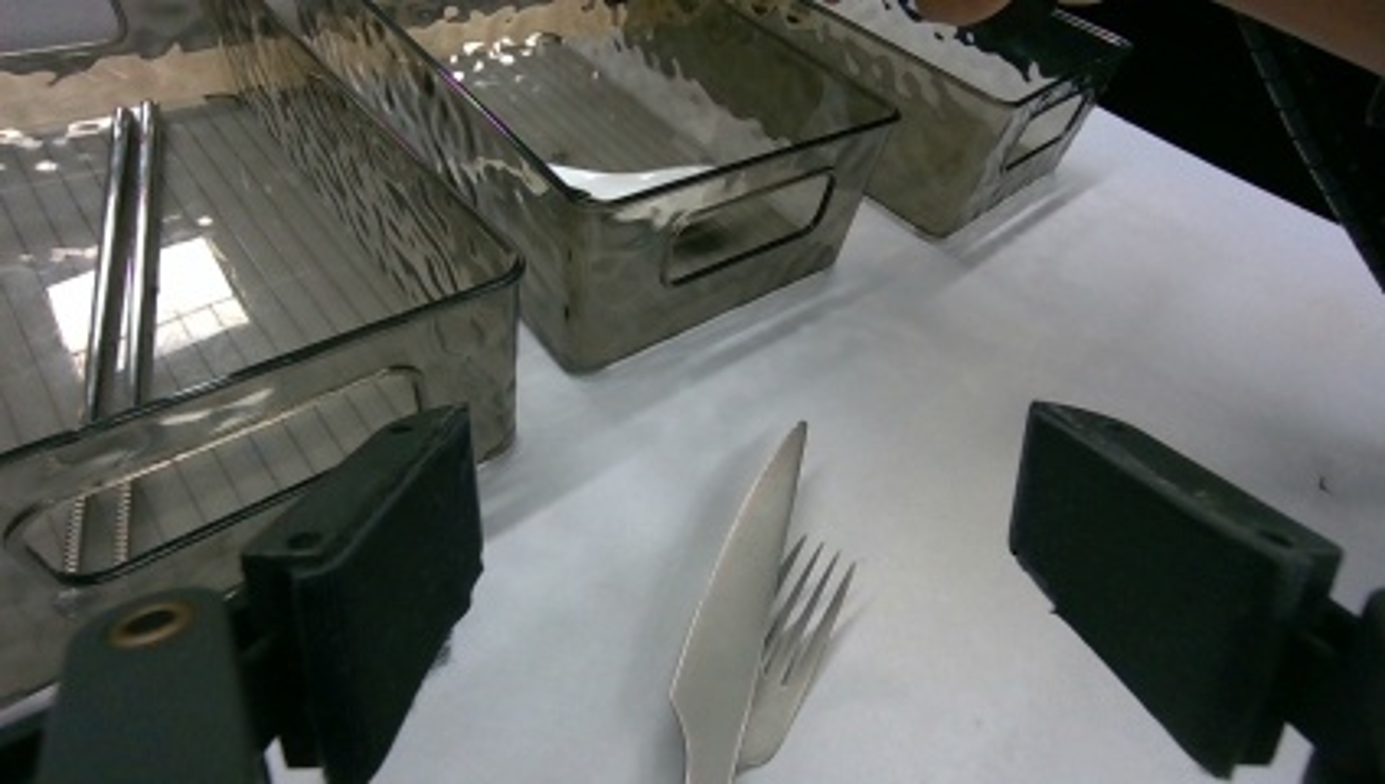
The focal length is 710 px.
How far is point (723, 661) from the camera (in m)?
0.185
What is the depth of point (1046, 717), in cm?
20.7
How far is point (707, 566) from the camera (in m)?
0.222
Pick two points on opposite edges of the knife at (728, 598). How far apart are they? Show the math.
Actual size ≈ 1.9 cm
Endpoints: (706, 594), (769, 608)
Apparent size = √((769 − 706)² + (608 − 594)²) = 65 px
